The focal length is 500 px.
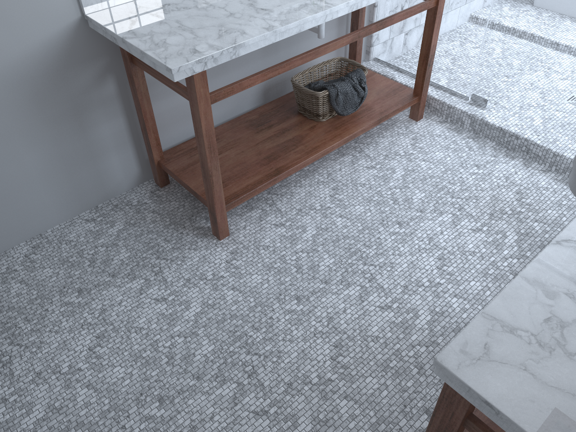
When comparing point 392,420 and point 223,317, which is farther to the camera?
point 223,317

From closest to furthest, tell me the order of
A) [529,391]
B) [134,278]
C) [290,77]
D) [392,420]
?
[529,391] < [392,420] < [134,278] < [290,77]

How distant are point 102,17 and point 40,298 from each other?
3.74 ft

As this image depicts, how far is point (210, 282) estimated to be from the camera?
2064 millimetres

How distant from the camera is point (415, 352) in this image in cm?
181

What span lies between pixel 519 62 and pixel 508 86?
33 cm

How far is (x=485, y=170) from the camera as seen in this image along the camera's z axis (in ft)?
8.44

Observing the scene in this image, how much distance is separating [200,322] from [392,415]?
778mm

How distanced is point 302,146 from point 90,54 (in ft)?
3.39

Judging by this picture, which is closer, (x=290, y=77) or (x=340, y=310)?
(x=340, y=310)

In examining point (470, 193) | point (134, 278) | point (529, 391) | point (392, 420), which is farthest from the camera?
point (470, 193)

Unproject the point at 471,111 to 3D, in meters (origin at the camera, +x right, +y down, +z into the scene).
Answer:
(1.02, -0.58, 2.78)

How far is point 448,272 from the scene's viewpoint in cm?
208

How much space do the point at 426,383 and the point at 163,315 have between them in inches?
39.6

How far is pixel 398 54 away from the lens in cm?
545

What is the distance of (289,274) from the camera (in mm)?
2090

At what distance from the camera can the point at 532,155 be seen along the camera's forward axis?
8.55 ft

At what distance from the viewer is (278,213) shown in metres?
2.36

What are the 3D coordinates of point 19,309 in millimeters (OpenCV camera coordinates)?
(-1069, 373, 1985)

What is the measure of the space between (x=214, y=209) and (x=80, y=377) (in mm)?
813

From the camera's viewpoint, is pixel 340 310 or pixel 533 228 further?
pixel 533 228

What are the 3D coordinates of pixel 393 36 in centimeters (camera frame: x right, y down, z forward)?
(113, -192, 534)

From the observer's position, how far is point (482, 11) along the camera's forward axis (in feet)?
16.8
